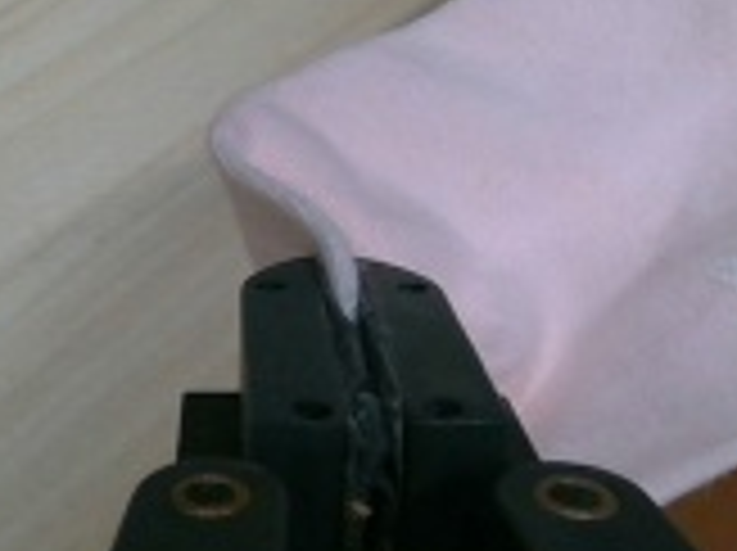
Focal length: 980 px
Input: How far does the camera sit from point (458,65), in centimetres?
Output: Maybe 12.5 centimeters.
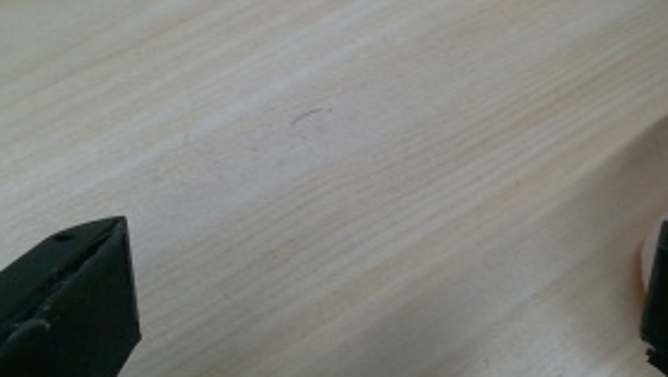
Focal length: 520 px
Input: How far does the camera sit from point (325,190), in centimetres?
Output: Maybe 13.5 centimeters.
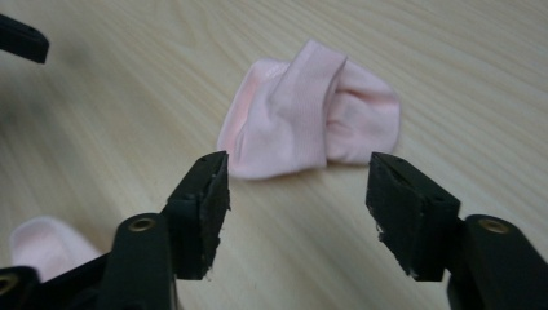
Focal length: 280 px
Input: How far does the camera sit from point (542,92), in centimetres?
Output: Maybe 16.6 centimeters.
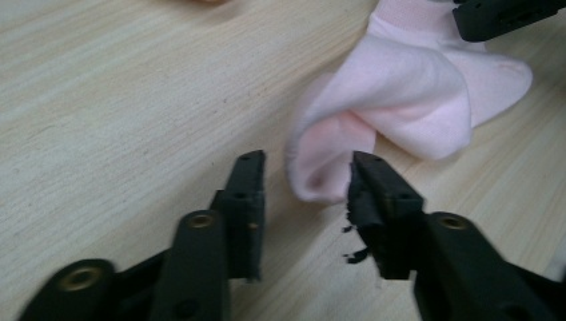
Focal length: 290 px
Input: How far does the camera sit from point (354,142), in centimetres?
Output: Maybe 11.0 centimeters.
